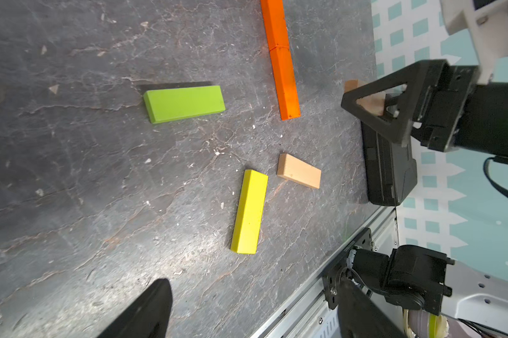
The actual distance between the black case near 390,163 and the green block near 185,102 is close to 44.2 centimeters.
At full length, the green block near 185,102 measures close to 7.5 centimeters.
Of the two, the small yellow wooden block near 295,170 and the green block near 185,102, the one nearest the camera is the green block.
